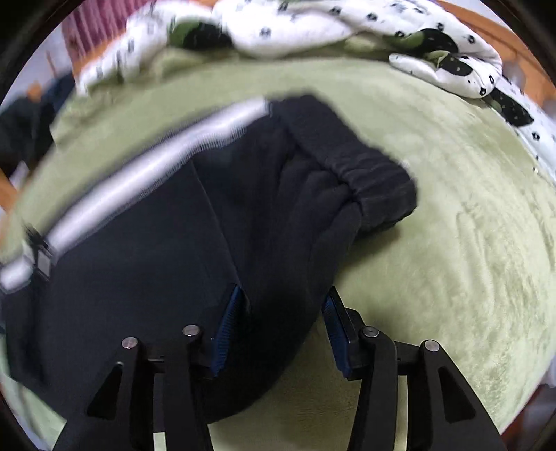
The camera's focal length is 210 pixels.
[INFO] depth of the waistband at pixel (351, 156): 12.9 cm
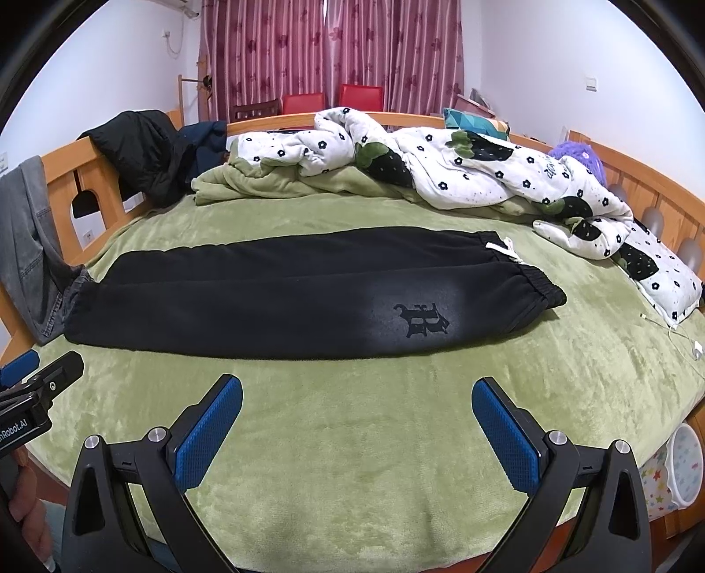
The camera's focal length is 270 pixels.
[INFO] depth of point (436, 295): 37.8 cm
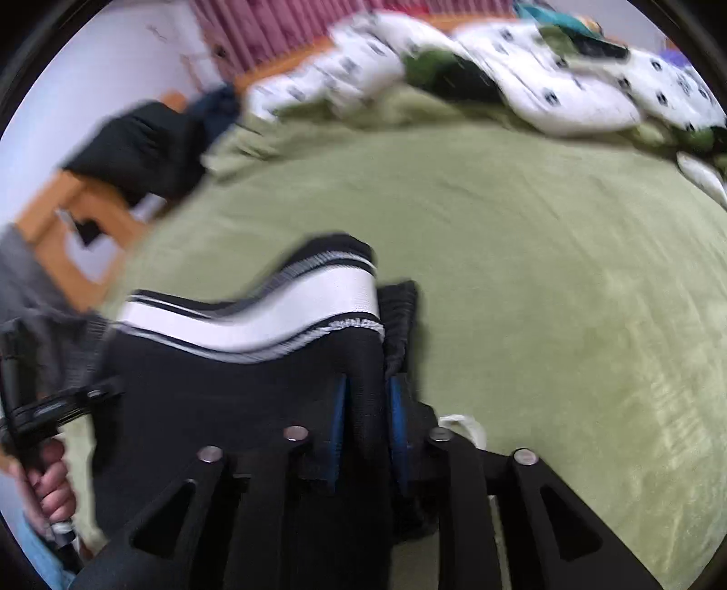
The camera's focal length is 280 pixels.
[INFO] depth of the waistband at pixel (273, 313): 15.2 cm
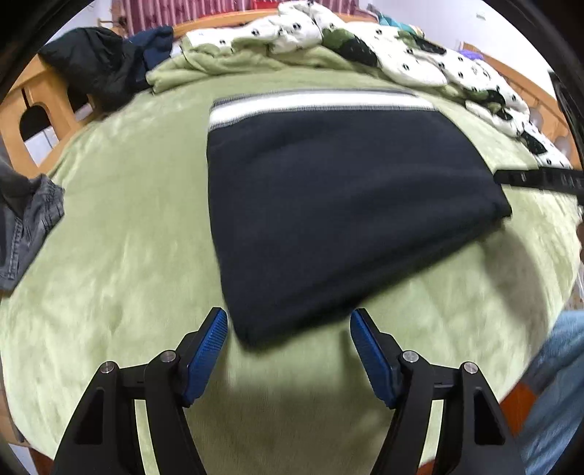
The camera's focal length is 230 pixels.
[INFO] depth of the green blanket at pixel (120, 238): 18.1 cm
